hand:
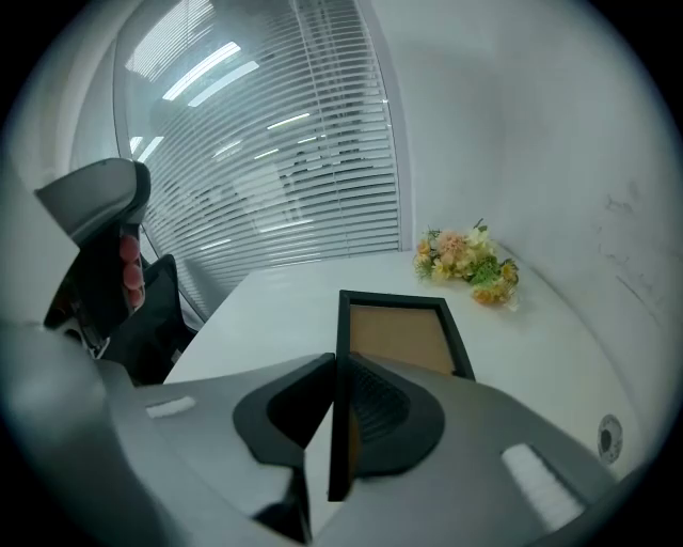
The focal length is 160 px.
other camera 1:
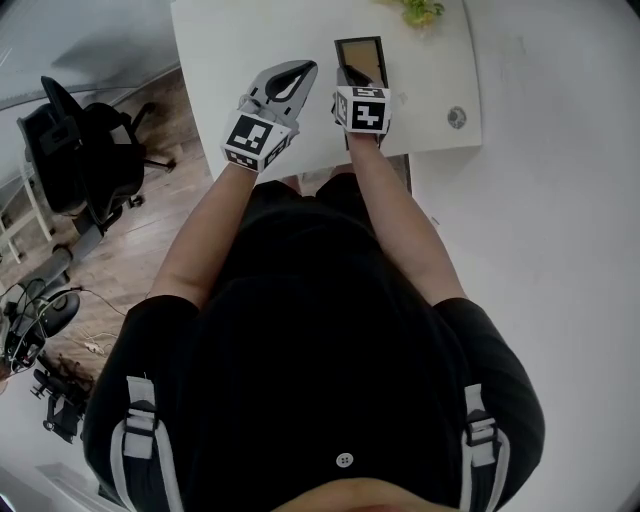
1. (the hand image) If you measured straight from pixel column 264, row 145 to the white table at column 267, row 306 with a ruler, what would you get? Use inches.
around 16.2 in
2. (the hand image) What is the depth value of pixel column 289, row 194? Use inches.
around 16.0 in
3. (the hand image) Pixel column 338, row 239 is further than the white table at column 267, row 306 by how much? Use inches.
around 4.7 in
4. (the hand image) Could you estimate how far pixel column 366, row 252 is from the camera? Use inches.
around 18.9 in
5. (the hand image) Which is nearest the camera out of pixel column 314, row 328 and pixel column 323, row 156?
pixel column 314, row 328
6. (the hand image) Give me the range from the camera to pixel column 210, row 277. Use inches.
around 22.8 in
